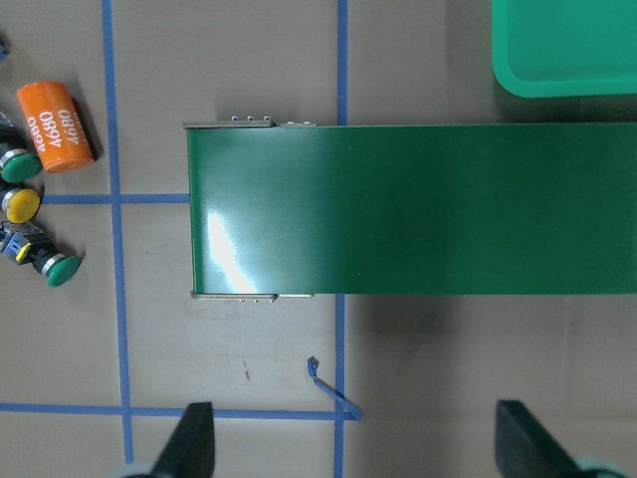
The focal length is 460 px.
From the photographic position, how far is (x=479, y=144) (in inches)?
15.65

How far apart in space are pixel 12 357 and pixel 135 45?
0.370 m

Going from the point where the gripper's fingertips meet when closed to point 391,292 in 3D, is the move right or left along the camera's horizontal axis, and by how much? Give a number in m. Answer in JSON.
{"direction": "right", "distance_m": 0.050}

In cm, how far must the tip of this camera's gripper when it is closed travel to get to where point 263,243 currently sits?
26.9

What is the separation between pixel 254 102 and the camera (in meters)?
0.471

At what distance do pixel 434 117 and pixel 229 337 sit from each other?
0.317 m

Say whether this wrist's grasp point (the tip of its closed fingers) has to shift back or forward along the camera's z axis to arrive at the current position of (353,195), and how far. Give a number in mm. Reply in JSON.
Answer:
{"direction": "forward", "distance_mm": 247}

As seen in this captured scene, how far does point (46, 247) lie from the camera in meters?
0.483

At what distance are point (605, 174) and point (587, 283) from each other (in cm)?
9.6

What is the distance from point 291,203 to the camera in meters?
0.410

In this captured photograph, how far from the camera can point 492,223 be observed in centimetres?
40.5

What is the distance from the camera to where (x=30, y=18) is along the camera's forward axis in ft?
1.545

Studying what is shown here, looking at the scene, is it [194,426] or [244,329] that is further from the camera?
[244,329]

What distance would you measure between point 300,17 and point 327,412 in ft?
1.363

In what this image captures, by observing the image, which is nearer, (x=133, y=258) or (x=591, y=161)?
(x=591, y=161)

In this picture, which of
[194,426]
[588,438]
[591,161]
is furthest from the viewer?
[588,438]

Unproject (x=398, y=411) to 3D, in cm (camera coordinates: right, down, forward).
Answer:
(8.3, 19.0, 50.4)

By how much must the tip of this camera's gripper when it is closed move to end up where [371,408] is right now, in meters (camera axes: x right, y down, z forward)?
(0.042, 0.128, 0.344)

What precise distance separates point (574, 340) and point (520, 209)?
0.602ft

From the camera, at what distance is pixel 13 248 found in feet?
1.526

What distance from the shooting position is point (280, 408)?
1.670 ft

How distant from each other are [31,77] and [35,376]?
32.8 cm

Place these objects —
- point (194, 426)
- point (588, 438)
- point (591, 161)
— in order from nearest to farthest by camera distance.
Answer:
point (194, 426)
point (591, 161)
point (588, 438)

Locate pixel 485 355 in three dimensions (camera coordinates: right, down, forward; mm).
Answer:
(174, 125, 492)

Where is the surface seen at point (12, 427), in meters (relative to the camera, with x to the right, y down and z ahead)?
(-0.357, 0.218, 0.526)

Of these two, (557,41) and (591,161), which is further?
(557,41)

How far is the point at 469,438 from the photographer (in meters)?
0.504
